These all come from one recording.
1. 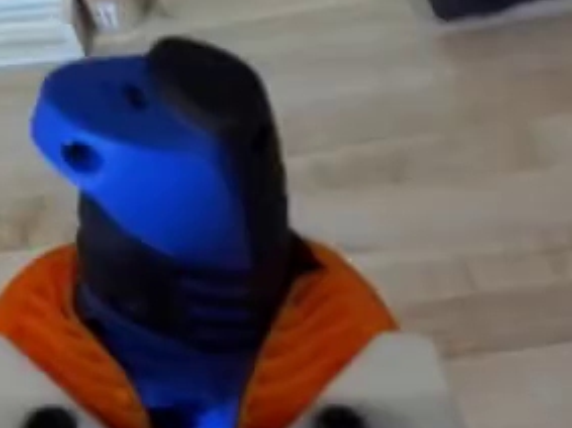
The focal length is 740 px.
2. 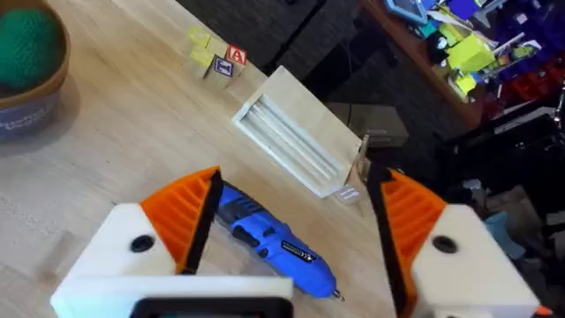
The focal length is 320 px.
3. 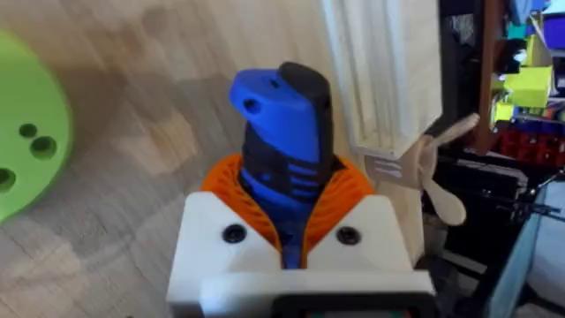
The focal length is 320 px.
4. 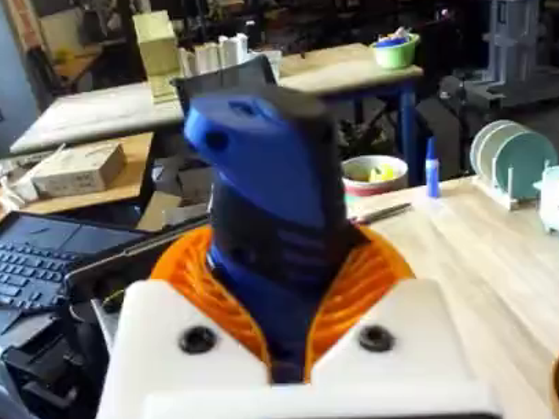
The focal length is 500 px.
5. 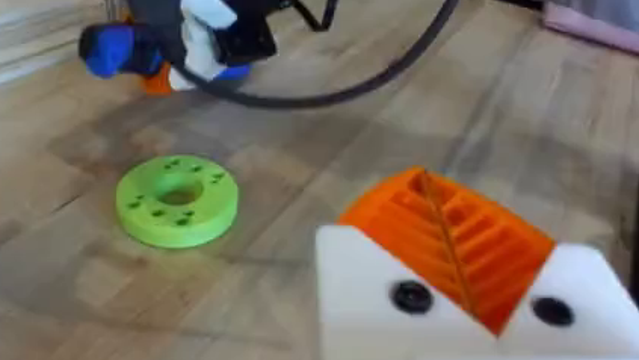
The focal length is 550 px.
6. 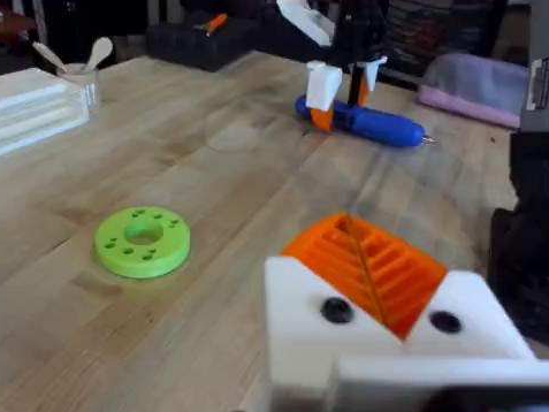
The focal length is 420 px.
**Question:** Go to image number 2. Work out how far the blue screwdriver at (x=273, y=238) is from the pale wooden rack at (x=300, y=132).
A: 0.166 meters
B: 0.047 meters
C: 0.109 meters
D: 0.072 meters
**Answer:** A

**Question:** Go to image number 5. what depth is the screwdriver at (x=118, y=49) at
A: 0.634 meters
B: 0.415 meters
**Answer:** B

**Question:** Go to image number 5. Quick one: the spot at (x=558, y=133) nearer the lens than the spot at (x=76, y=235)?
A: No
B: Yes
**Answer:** A

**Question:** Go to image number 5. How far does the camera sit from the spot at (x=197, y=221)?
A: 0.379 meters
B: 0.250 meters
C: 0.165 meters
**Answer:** A

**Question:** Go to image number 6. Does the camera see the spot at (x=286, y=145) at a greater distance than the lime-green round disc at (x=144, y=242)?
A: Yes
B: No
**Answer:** A

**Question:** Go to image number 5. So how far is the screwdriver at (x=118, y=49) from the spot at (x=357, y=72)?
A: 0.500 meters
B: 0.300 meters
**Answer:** B

